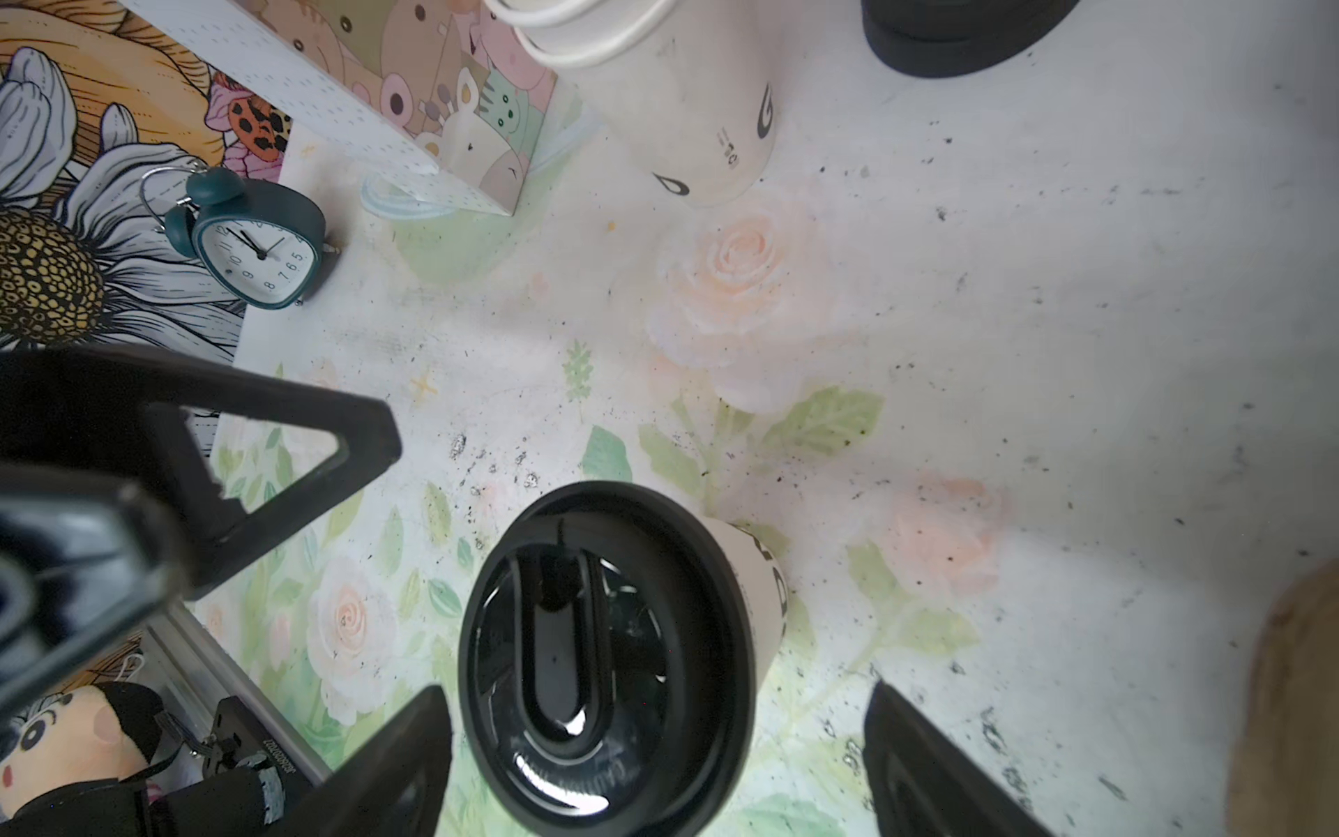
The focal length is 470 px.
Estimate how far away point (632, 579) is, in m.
0.114
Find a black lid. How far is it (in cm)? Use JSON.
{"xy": [602, 684], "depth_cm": 11.3}
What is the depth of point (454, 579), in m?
0.297
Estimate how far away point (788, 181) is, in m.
0.228
